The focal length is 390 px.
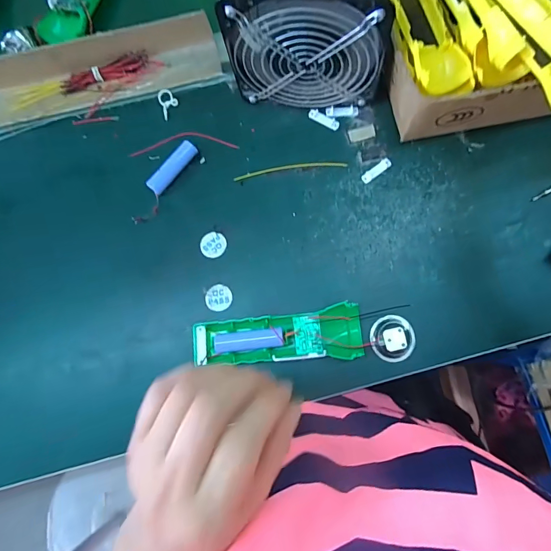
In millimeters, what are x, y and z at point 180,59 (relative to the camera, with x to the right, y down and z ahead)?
(-113, -262, 464)

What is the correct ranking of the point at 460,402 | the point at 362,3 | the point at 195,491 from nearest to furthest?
the point at 195,491 → the point at 362,3 → the point at 460,402

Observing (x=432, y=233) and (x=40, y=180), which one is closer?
(x=432, y=233)

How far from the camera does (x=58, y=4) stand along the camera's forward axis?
1.566ft

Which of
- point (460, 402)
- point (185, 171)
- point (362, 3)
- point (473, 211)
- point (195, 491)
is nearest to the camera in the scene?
point (195, 491)

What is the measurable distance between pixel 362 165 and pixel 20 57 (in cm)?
40.2

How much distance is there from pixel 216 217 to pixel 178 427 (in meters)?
0.28

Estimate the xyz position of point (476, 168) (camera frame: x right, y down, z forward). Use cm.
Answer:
(22.4, -12.0, 41.0)

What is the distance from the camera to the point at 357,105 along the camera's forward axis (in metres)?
0.42

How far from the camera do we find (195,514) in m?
0.18

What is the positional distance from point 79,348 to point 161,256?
11.8 centimetres

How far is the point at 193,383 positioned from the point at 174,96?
378mm

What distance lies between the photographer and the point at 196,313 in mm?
418

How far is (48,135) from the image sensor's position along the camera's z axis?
0.47 metres

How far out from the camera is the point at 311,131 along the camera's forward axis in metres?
0.44

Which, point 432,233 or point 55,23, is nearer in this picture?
point 432,233

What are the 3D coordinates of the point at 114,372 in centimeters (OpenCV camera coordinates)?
(-15.5, 9.2, 40.9)

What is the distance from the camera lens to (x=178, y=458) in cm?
18.4

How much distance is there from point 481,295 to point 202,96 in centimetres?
38.7

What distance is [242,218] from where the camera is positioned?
0.43 metres

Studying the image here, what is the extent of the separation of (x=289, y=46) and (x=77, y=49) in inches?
10.07

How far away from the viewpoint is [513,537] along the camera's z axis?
201mm

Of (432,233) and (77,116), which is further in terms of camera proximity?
(77,116)
